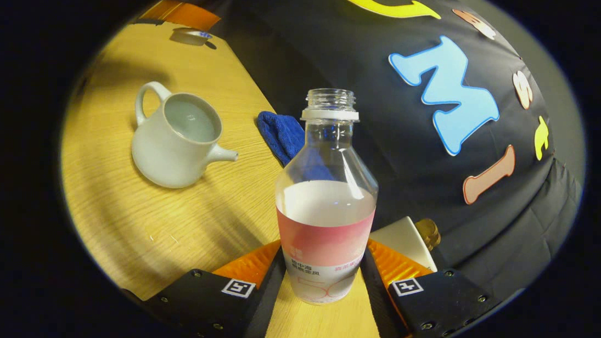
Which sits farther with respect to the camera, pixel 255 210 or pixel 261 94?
pixel 261 94

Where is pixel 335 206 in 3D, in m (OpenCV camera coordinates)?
(0.015, 0.019, 0.075)

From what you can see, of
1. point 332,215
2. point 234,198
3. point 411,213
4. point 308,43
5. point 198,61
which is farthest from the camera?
point 411,213

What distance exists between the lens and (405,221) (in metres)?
0.387

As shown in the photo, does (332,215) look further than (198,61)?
No

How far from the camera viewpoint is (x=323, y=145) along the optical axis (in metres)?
0.083

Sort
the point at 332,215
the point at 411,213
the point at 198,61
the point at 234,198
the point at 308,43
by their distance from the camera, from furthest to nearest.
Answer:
1. the point at 411,213
2. the point at 308,43
3. the point at 198,61
4. the point at 234,198
5. the point at 332,215

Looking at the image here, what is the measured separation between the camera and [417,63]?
311 millimetres

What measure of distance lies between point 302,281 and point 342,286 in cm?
3.1

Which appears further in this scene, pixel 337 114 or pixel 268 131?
pixel 268 131

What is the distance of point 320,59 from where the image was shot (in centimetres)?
38.2

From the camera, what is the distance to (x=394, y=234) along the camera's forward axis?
1.216 feet

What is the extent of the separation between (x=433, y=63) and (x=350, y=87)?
282 millimetres

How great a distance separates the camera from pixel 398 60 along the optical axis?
0.325 metres

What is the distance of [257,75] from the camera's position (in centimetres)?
45.4

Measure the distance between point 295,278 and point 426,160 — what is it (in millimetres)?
487

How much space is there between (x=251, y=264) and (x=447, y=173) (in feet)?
1.889

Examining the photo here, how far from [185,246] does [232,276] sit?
73mm

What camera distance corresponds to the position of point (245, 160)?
269 millimetres

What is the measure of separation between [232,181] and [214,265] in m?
0.127

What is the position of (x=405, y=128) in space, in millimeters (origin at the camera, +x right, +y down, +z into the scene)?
(276, -124, 392)

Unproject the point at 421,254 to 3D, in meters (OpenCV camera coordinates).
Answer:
(0.238, 0.204, 0.249)

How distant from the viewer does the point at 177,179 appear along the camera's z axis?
11.6cm
